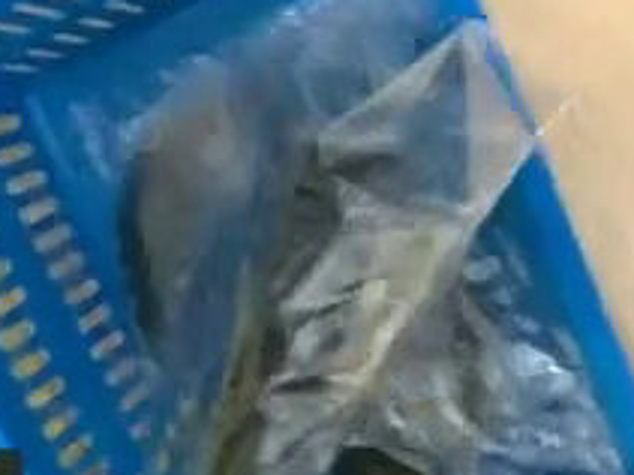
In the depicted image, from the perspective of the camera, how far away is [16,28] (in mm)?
182

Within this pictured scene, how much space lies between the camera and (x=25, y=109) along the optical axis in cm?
22.1

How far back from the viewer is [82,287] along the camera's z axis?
22.1 cm

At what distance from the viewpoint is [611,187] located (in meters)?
0.208

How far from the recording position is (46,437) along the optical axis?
0.639 ft

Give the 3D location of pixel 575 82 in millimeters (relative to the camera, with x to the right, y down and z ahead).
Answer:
(47, -29, 204)

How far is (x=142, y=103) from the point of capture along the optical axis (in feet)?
0.719

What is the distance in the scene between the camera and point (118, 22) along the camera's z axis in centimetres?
20.6

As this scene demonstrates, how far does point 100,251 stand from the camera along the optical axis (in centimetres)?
22.9

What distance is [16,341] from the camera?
0.196 meters

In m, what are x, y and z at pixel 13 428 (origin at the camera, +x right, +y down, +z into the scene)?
(-0.060, 0.038, 0.187)

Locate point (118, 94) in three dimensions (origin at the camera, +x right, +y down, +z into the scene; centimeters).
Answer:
(-4.5, -3.2, 22.0)
